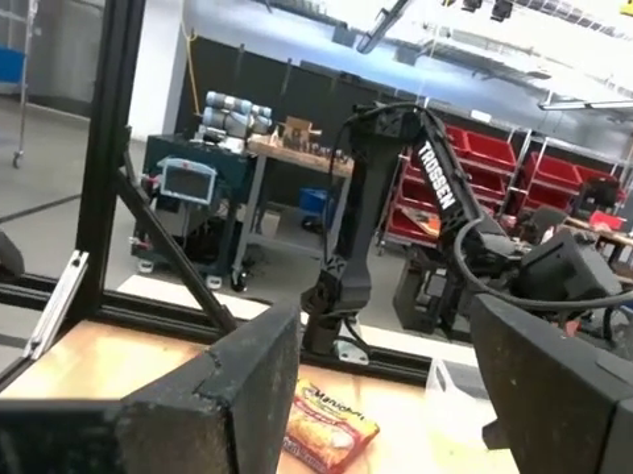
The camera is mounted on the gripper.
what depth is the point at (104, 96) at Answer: roughly 21.9 in
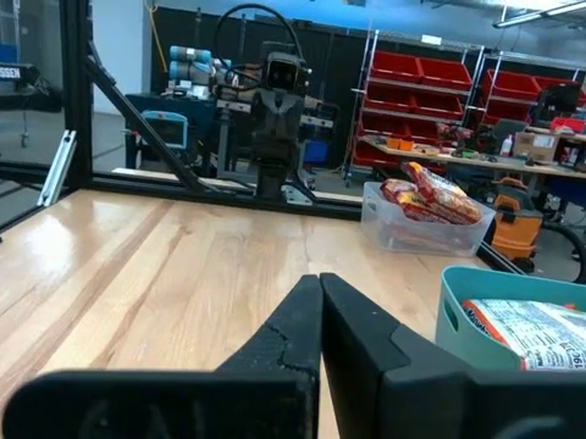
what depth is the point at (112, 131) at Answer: roughly 142.4 in
